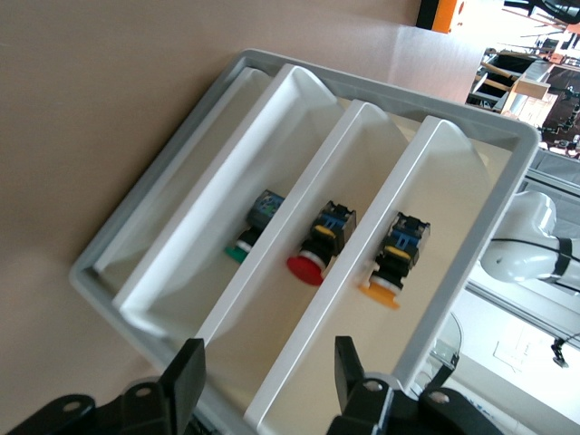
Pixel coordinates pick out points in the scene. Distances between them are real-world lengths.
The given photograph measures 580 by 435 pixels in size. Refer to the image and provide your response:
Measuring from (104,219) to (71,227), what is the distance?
0.030 metres

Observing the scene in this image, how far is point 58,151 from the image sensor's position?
27.2cm

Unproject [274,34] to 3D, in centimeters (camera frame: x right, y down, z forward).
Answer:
(-2.1, -21.2, 39.7)

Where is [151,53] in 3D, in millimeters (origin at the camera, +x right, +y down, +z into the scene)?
(-120, -142, 296)

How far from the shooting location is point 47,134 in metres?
0.260

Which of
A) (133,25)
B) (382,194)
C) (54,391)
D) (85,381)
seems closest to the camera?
(382,194)

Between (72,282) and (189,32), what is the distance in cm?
24.9

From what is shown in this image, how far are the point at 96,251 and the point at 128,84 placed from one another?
0.500 ft

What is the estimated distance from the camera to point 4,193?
0.256 meters

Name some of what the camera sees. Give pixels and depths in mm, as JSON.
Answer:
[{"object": "drawer fronts", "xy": [299, 227], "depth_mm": 285}, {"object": "button", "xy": [390, 263], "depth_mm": 266}]

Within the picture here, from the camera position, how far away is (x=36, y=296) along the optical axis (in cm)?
31.3

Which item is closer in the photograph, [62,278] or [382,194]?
[382,194]

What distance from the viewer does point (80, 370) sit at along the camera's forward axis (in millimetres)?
396

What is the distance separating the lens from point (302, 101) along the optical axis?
0.329m

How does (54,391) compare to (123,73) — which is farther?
(54,391)

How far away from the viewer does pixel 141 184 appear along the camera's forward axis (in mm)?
334

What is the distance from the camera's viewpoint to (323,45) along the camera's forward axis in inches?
18.82

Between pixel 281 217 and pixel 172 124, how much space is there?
0.161m
